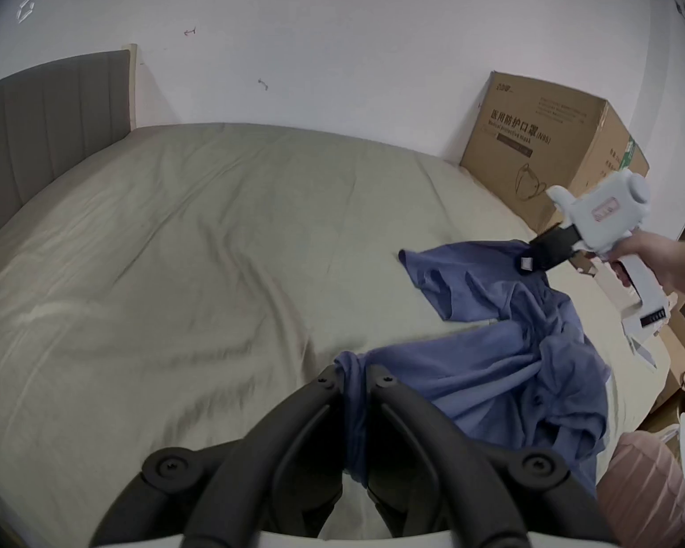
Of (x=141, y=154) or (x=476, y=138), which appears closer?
(x=141, y=154)

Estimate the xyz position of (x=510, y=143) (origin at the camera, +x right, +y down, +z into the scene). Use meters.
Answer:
(0.634, -0.492, 0.731)

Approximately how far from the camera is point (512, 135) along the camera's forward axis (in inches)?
27.94

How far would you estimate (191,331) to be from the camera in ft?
0.697

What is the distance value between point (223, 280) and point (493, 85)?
4.086ft

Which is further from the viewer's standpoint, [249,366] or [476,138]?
[476,138]

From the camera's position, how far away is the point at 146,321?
204 millimetres

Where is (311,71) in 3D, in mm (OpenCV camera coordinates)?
(-125, -756, 738)

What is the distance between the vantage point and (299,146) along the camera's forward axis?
0.679 m

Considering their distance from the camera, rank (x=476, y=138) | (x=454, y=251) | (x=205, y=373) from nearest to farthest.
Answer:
1. (x=205, y=373)
2. (x=454, y=251)
3. (x=476, y=138)

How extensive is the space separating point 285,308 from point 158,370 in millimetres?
141

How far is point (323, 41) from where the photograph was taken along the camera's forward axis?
0.658 metres

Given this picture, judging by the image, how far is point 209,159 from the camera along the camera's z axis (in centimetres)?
50.8

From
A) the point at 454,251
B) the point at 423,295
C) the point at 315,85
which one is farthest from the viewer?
the point at 315,85

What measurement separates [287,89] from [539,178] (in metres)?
0.956

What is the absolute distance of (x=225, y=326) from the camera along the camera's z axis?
0.743 ft

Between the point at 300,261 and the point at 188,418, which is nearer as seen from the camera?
the point at 188,418

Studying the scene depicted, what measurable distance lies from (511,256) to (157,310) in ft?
1.564

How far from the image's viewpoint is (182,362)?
18.9 cm

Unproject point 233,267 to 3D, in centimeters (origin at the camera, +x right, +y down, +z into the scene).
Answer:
(-13.0, -0.7, 28.3)

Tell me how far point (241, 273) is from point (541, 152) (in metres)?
0.920

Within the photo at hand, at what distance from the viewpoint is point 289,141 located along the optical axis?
0.700 meters

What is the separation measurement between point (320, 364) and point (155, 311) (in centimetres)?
17.9
